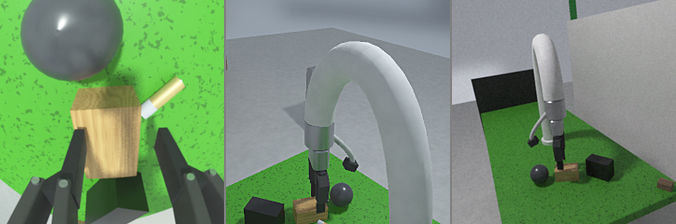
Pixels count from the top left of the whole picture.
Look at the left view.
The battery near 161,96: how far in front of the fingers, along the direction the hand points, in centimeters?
Roughly 3.7 cm ahead of the tips.

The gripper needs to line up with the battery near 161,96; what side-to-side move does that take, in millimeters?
40 mm to the right, roughly.

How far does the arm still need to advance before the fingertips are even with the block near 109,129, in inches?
Estimated 0.3 in.

